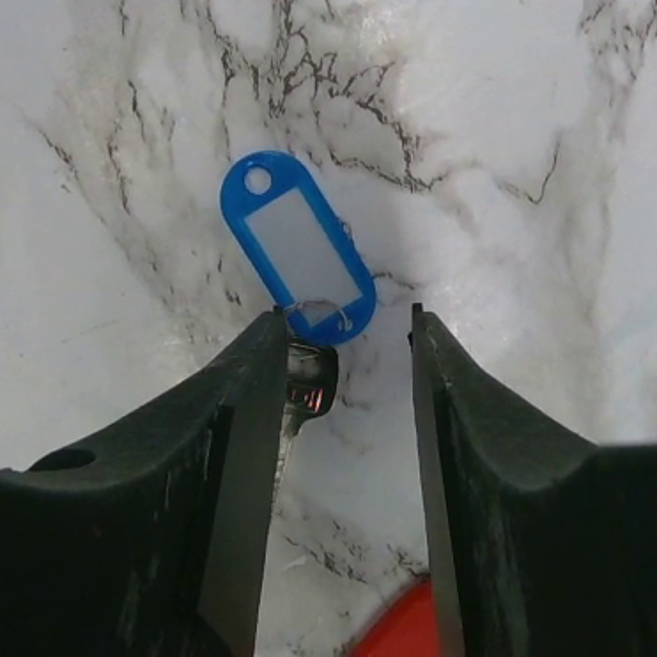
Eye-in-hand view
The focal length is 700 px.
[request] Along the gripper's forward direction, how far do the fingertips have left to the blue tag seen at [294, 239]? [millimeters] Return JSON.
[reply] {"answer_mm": 24}
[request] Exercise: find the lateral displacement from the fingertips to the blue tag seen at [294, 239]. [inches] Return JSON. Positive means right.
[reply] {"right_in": -0.5}
